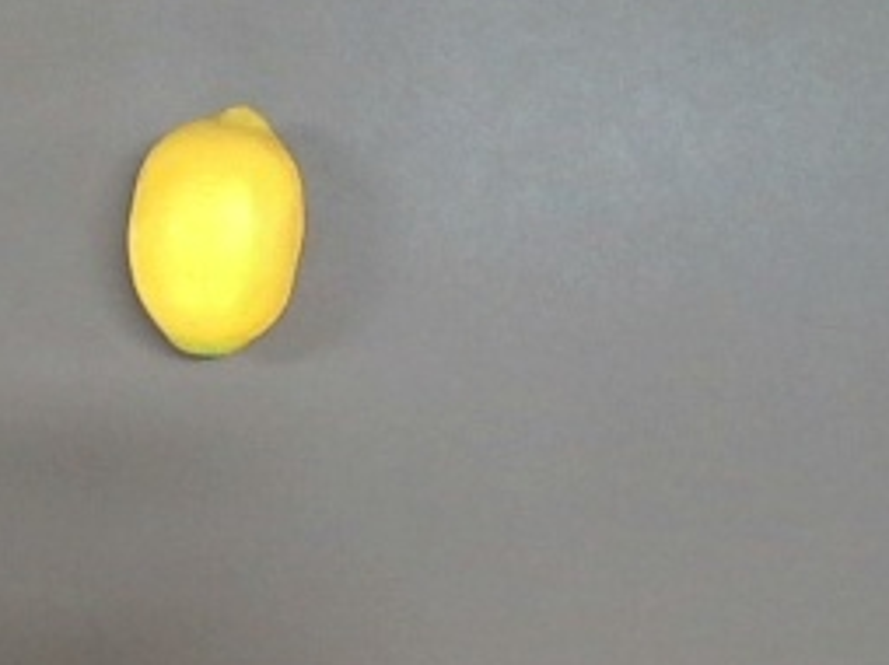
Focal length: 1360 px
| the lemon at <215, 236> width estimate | 62 mm |
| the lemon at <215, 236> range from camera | 482 mm |
